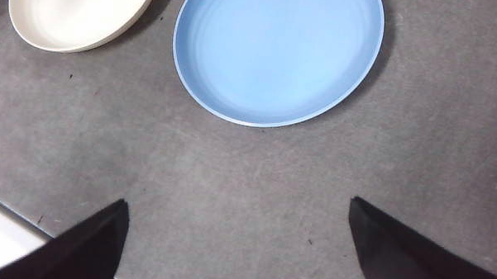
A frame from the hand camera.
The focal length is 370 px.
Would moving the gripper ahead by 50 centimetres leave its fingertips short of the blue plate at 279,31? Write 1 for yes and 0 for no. 0
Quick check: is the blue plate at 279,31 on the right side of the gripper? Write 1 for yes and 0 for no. 1
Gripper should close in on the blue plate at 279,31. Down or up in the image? up
